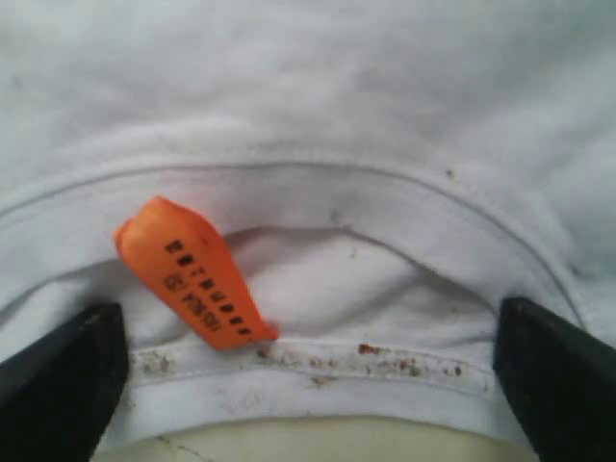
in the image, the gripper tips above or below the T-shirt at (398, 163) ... Below
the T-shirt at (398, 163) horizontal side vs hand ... Right
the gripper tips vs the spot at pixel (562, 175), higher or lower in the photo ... Lower
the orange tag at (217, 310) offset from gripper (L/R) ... Left: 2.2 centimetres
